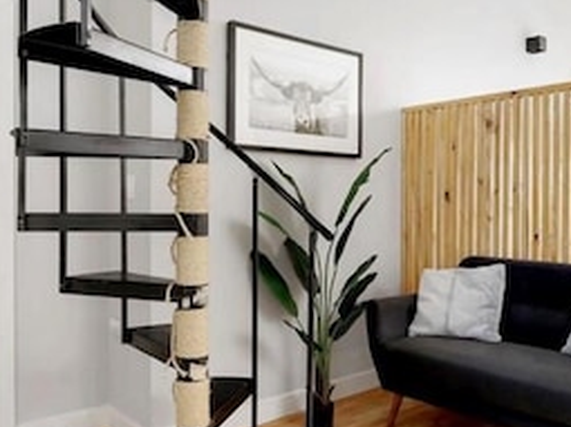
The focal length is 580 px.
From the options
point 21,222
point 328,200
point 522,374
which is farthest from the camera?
point 328,200

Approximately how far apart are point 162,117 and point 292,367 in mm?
1575

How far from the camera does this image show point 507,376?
8.11 feet

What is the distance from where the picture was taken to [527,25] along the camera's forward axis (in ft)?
15.3

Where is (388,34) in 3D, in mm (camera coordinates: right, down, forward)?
(682, -1181, 3707)

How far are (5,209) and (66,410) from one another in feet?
3.34

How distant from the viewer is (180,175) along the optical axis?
1.81 metres

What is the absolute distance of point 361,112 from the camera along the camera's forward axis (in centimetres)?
358

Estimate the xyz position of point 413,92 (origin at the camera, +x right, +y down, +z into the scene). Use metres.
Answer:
(0.88, -0.83, 3.89)

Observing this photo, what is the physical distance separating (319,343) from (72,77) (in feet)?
5.91

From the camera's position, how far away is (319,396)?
121 inches

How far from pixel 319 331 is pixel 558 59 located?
137 inches

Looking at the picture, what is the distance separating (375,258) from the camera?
11.2 feet

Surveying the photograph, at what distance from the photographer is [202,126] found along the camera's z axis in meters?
1.82

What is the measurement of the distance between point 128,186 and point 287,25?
126 cm

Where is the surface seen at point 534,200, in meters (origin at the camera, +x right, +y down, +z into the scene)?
(1.35, -0.08, 3.10)

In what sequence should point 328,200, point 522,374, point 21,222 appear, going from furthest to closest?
point 328,200
point 522,374
point 21,222

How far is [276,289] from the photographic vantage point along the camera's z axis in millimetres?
3008

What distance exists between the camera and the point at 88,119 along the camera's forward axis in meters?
2.88

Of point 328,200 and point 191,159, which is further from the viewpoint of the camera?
point 328,200

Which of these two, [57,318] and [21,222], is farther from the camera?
[57,318]

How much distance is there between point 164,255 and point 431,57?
2.40 m

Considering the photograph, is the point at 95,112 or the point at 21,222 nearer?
the point at 21,222
